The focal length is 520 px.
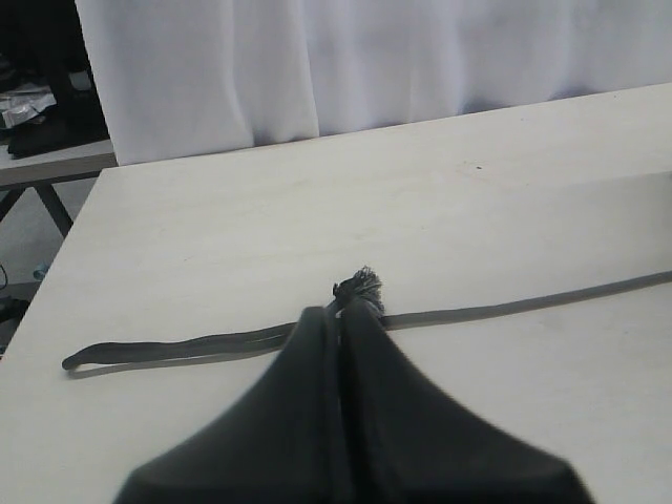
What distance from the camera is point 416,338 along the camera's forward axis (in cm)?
36.2

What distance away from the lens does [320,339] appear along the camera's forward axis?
96mm

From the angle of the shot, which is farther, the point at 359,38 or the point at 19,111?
the point at 19,111

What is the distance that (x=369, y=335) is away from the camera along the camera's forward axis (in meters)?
0.10

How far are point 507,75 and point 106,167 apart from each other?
54.5cm

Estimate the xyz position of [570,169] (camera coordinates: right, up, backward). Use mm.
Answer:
(242, 60, -532)

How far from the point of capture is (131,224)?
53.3 centimetres

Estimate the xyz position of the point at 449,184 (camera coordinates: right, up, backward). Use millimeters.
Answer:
(120, 46, -534)

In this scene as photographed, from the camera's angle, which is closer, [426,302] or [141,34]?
[426,302]

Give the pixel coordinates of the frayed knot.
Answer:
(359, 284)

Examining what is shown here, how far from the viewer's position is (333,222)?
497 mm

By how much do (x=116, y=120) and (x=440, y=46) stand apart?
1.302ft

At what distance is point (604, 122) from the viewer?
0.61 metres

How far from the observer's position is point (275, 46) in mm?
587

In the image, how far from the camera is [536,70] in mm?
653

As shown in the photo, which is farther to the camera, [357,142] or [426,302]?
[357,142]

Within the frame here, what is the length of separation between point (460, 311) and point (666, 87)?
1.683 feet

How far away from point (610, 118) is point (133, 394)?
0.59 m
